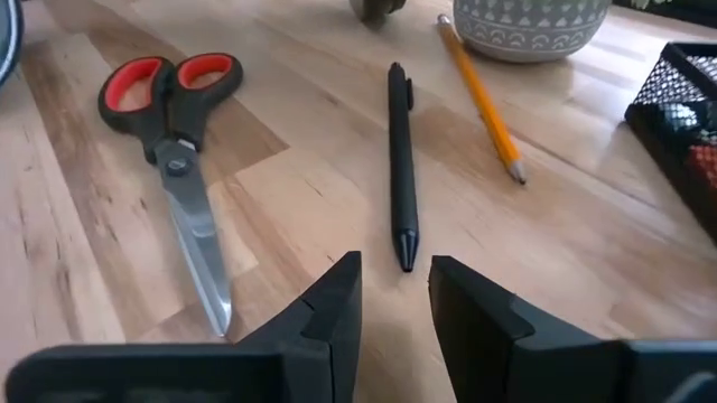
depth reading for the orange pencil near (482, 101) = 19.3 cm
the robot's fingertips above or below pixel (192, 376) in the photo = Above
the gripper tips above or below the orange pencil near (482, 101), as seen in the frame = Below
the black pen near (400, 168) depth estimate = 15.0 cm
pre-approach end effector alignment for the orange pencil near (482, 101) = Right: 5.1 cm; up: 3.8 cm
